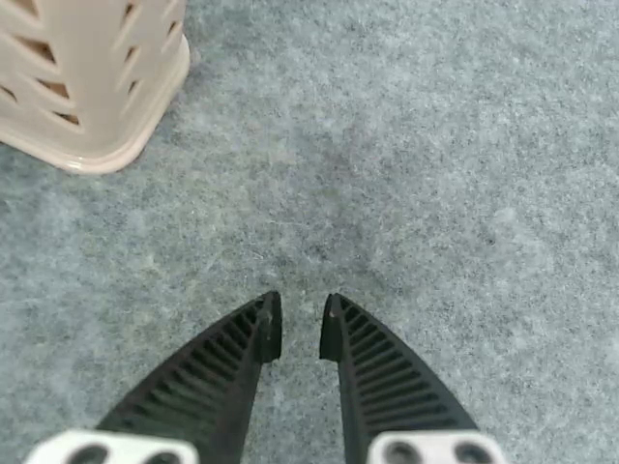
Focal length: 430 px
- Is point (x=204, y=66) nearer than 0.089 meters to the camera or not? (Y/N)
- N
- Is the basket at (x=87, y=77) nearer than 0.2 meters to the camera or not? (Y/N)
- Y
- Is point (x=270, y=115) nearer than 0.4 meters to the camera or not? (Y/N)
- Y
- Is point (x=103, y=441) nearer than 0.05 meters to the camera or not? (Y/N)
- N
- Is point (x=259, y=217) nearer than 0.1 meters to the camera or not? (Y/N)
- N
